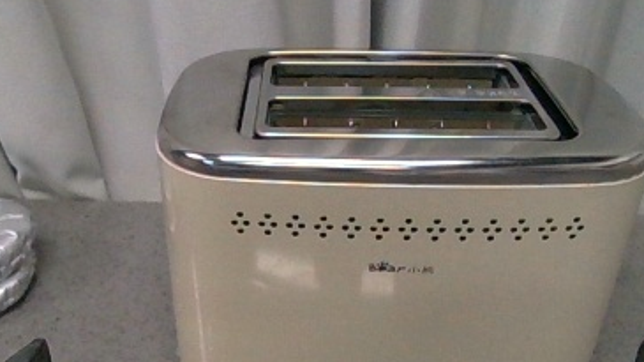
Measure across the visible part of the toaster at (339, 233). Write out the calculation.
Real size ~ 23.1 cm
Opposite edges: (166, 230), (627, 238)
Apparent size = sqrt((627 - 166)**2 + (238 - 230)**2) = 461 px
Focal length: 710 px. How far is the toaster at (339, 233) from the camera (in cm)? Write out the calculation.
Distance = focal length * real size / apparent size = 710 * 23.1 / 461 = 35.6 cm
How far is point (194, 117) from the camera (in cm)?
36.1
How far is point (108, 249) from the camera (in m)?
0.570
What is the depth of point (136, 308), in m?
0.509
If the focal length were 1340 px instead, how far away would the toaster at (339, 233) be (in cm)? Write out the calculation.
Distance = focal length * real size / apparent size = 1340 * 23.1 / 461 = 67.1 cm
